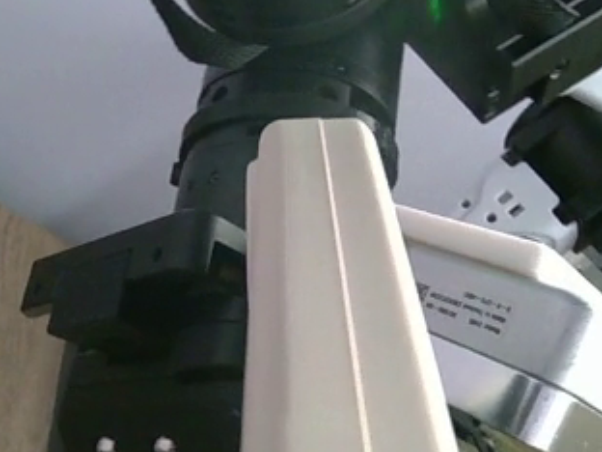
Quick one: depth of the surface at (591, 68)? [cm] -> 22.5 centimeters.
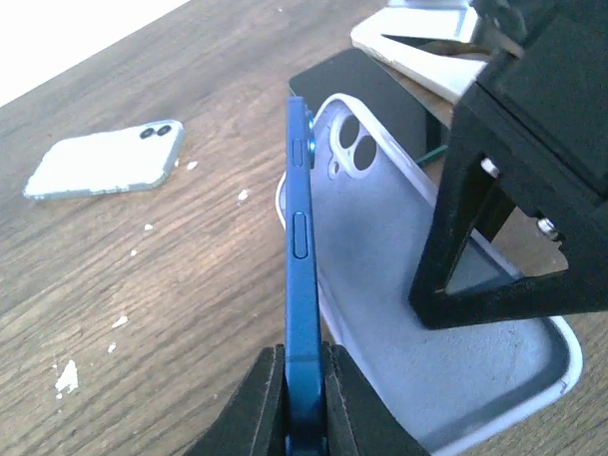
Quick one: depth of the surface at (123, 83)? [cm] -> 44.4 centimeters.
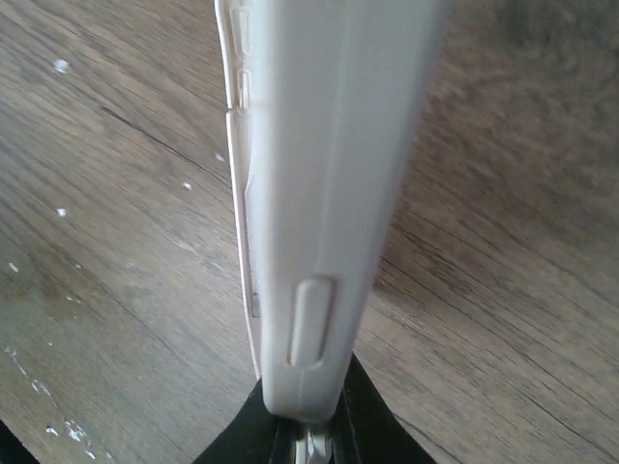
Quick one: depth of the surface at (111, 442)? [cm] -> 25.9 centimeters.
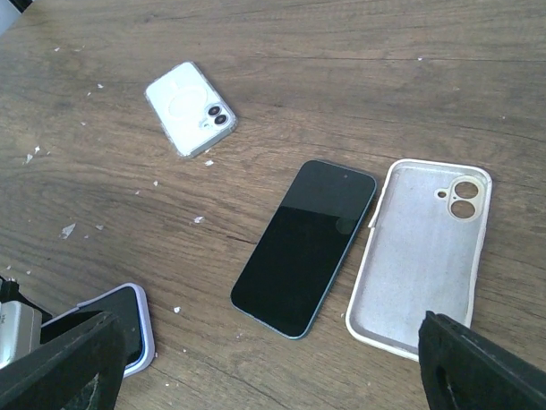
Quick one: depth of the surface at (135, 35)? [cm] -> 54.3 centimeters.
